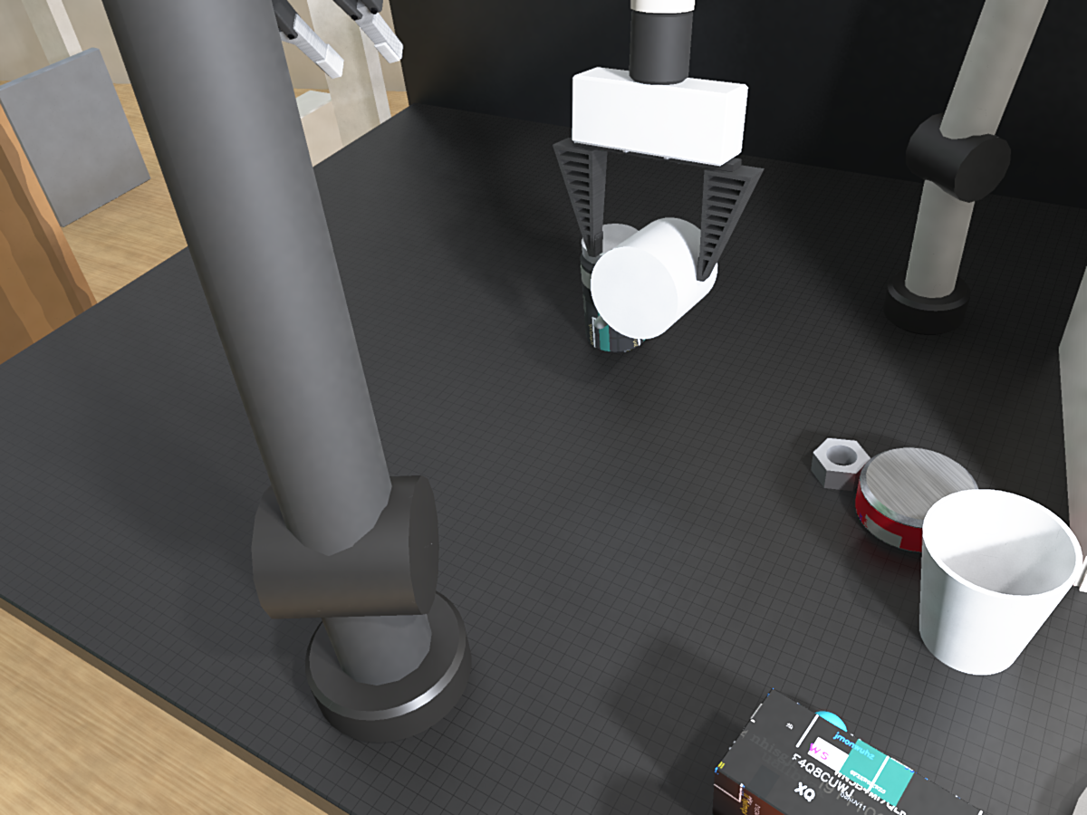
- From the camera, how far is the point at (1038, 568)?
a: 59.1cm
b: 29.1cm
c: 14.3cm
d: 7.1cm
- a
- What's the 3D distance the can near (906, 493) to the nut near (841, 455)?
a: 13.5cm
b: 8.1cm
- b
- When you look at this picture and think about how far things are from the camera, which would you say is nearer, the point at (390, 216) or the cup near (995, 560)?
a: the point at (390, 216)
b: the cup near (995, 560)
- b
